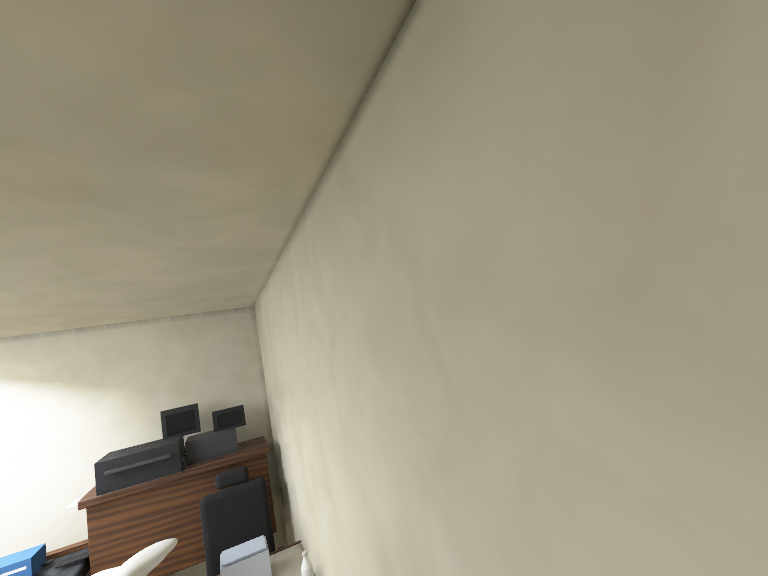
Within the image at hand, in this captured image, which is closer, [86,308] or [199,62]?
[199,62]

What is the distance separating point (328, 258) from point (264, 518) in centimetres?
251.5

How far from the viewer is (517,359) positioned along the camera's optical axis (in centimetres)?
50.0

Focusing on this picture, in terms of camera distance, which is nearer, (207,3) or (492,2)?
(492,2)

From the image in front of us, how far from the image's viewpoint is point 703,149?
11.48 inches

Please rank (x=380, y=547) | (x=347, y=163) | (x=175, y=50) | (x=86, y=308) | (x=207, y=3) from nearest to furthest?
(x=207, y=3)
(x=175, y=50)
(x=347, y=163)
(x=380, y=547)
(x=86, y=308)

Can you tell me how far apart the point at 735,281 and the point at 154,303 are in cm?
312.1

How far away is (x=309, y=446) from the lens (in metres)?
1.908

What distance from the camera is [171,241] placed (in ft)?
4.940

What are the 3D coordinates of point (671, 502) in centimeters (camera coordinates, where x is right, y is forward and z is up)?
(28.0, 34.2, -20.9)

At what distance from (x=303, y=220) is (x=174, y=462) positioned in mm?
2365

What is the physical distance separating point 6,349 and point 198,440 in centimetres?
171.1

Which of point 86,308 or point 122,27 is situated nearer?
point 122,27

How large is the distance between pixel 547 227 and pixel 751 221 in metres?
0.183

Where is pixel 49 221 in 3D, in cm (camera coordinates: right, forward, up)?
(-108.4, 114.1, 21.6)

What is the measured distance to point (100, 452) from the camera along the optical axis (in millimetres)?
2956

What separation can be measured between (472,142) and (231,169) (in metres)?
0.785

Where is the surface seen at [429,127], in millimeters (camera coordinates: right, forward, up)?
(81, 625, 285)

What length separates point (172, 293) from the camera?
8.041ft

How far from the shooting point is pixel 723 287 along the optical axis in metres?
0.290

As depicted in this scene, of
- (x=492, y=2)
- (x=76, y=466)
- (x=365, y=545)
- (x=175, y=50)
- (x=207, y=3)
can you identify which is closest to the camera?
(x=492, y=2)

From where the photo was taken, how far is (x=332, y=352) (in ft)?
4.330

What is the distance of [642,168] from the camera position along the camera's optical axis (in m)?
0.333
